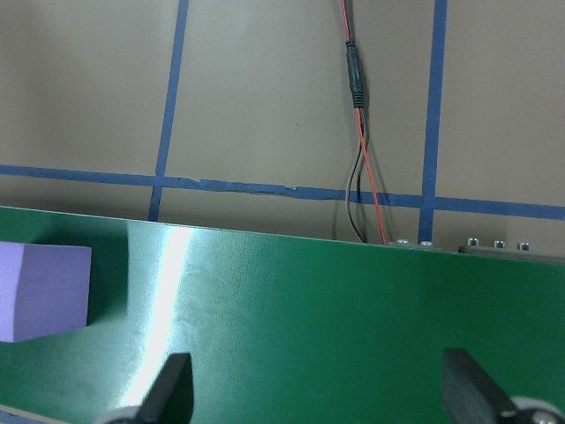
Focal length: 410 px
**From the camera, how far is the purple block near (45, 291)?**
0.265 m

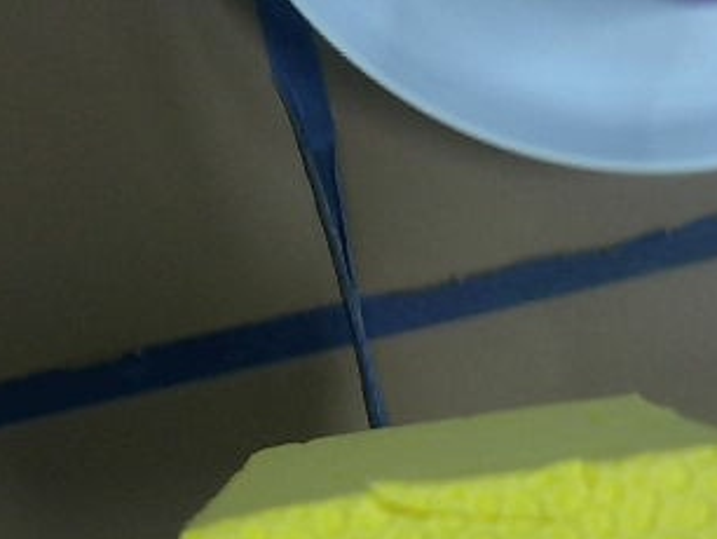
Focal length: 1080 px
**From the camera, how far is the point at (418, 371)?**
0.244 m

